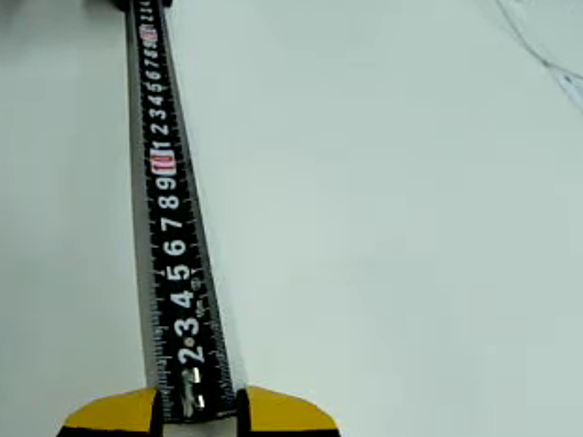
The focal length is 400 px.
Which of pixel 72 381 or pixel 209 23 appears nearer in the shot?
pixel 72 381

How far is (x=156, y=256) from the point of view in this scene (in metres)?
0.136

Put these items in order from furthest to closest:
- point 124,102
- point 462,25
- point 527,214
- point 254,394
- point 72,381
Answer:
point 462,25 > point 527,214 > point 124,102 > point 72,381 > point 254,394

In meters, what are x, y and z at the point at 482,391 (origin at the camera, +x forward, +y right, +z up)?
(0.153, 0.090, -0.077)

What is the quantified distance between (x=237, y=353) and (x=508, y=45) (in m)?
0.367

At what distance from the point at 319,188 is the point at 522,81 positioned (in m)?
0.243

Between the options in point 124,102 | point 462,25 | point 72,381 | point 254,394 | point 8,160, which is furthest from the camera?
point 462,25

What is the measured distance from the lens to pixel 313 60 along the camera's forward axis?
0.758 feet

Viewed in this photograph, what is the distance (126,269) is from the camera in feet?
0.471

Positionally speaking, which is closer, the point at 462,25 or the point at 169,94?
the point at 169,94

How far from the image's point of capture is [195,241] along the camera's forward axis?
145 mm

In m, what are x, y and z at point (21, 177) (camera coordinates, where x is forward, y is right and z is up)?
(0.150, -0.122, 0.018)

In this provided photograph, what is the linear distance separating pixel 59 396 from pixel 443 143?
228mm

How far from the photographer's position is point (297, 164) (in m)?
0.188

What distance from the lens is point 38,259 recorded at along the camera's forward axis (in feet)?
0.443

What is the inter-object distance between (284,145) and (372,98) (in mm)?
71

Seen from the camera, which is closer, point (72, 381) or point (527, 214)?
point (72, 381)

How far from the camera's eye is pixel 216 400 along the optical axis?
0.356 feet

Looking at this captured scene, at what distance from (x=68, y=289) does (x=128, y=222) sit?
3.8 centimetres

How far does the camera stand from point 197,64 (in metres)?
0.208

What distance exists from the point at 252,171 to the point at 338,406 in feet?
0.352

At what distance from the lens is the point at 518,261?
7.56 inches

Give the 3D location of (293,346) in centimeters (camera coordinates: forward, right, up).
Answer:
(14.5, 0.2, -4.8)
